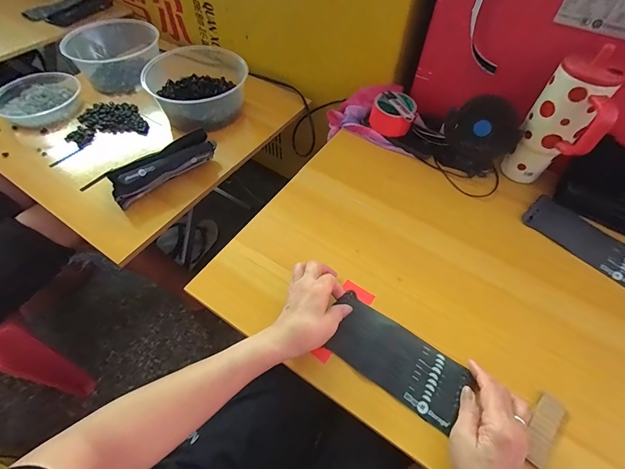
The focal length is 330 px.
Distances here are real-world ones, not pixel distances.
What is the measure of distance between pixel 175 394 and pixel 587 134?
0.658 metres

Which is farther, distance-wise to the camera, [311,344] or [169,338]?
[169,338]

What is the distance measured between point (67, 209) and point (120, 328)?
43.5cm

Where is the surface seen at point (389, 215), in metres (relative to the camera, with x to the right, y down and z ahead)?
(0.126, -0.031, 0.535)

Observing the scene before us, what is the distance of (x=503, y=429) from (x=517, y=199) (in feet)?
1.374

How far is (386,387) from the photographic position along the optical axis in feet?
1.377

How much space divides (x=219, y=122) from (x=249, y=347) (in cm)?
57.2

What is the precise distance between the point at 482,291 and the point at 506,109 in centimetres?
34.7

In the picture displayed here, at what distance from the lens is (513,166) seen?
2.041 feet

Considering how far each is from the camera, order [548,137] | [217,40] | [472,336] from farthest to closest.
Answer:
1. [217,40]
2. [548,137]
3. [472,336]

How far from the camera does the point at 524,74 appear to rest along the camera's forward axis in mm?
583

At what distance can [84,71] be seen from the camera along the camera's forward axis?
0.871 meters

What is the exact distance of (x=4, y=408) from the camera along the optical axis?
36.05 inches

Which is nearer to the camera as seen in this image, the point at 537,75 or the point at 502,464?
the point at 502,464

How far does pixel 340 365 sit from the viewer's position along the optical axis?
0.432 metres

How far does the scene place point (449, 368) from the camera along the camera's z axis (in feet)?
1.407

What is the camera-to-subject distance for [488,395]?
0.360m

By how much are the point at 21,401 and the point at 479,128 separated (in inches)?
52.35

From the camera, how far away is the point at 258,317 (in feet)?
1.797

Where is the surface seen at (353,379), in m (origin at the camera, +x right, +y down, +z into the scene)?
(0.053, 0.185, 0.425)

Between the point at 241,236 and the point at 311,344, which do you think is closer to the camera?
the point at 311,344

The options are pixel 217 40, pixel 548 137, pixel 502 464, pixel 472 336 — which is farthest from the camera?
pixel 217 40

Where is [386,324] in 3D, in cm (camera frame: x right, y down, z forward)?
(10.4, 12.6, 46.3)
